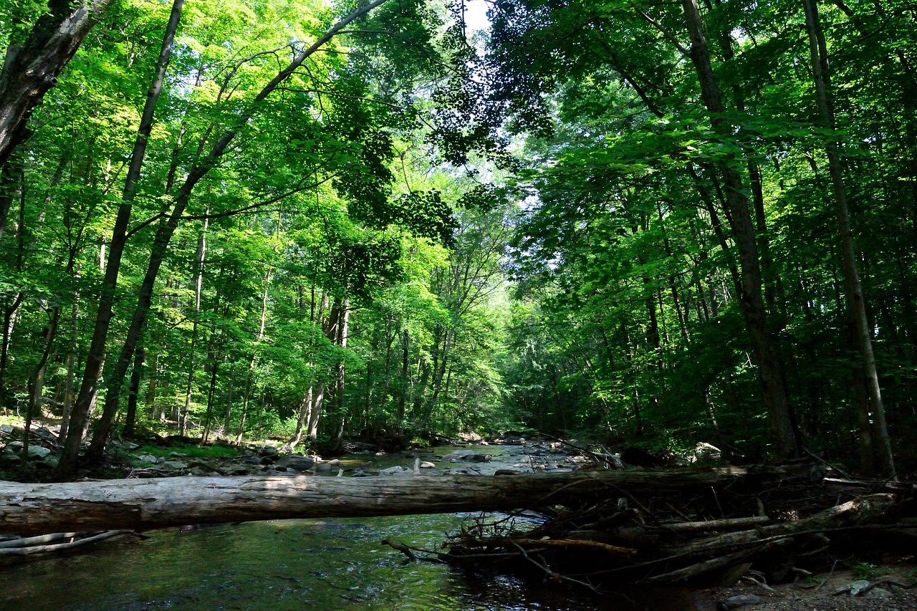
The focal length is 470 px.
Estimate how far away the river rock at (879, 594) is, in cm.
350.2
